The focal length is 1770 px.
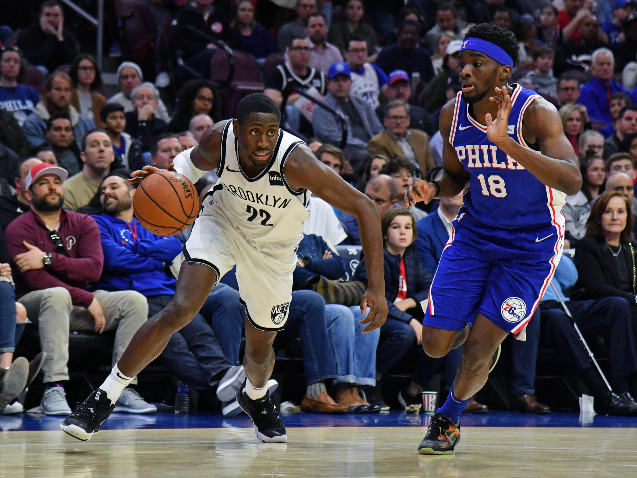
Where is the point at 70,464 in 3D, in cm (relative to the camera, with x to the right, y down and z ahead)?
(-99, 90, 709)

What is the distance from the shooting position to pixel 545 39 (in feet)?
88.6

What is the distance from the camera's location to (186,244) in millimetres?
8428

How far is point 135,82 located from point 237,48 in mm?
4120

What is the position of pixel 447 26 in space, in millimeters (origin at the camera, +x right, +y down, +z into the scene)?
(1839, -3030, 25233)

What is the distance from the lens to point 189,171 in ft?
28.9

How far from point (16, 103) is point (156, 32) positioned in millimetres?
4732

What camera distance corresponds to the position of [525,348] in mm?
13413

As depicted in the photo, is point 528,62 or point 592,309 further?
point 528,62

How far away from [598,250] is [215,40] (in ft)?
24.8

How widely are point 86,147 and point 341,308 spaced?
2892mm

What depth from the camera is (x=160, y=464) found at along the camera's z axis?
7.16 metres

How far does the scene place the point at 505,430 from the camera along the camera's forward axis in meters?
10.8

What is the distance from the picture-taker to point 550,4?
2794cm

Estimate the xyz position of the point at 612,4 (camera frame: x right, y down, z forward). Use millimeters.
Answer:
(4933, -3930, 29677)

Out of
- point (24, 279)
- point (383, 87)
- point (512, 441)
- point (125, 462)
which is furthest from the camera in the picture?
point (383, 87)

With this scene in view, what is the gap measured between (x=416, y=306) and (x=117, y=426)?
13.3ft

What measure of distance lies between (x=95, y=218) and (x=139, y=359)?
5.33m

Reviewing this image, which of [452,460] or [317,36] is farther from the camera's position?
[317,36]

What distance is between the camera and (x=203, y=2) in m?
22.0

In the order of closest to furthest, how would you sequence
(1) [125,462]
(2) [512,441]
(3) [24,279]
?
(1) [125,462], (2) [512,441], (3) [24,279]

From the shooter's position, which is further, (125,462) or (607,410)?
(607,410)

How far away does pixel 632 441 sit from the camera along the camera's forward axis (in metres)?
9.55
